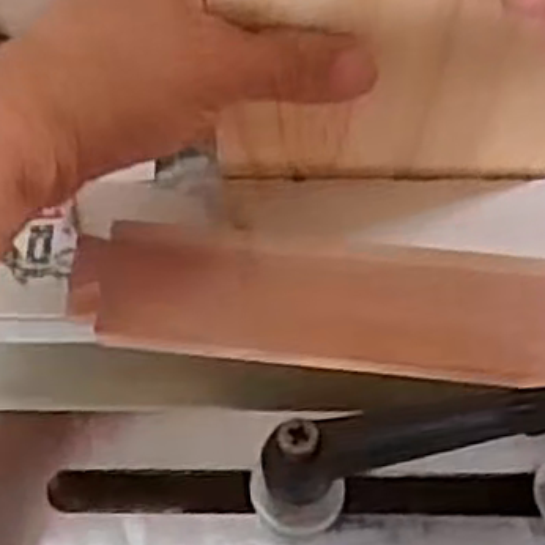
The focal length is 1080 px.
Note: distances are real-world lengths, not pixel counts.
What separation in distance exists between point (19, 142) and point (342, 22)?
4.22 inches

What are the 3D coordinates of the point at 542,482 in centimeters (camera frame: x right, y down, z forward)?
(8.4, 6.6, 33.6)

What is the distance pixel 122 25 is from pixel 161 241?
7.8 centimetres

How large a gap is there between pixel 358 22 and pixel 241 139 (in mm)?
66

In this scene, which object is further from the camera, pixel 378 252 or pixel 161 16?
pixel 378 252

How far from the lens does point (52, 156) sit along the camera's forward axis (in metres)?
0.30

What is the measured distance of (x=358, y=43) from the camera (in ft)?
1.10

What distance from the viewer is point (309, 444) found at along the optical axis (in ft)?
1.00

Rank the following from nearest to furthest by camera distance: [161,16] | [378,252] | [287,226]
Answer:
[161,16], [378,252], [287,226]

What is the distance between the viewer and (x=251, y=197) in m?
0.39

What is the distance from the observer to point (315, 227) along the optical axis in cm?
39.1

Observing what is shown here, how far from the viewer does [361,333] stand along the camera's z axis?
0.35m

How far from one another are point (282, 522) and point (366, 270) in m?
0.09

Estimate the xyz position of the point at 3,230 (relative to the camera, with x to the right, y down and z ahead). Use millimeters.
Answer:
(-74, -11, 296)

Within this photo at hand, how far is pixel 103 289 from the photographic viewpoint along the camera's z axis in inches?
14.04

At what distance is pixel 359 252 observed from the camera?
35.5 centimetres

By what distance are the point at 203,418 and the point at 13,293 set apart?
10.9 centimetres

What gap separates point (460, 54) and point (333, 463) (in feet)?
0.44

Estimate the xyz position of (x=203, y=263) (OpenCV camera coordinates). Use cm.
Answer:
(-2.3, -0.3, 35.8)

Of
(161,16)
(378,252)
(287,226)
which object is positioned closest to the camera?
(161,16)

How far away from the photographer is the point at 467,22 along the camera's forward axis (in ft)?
1.09
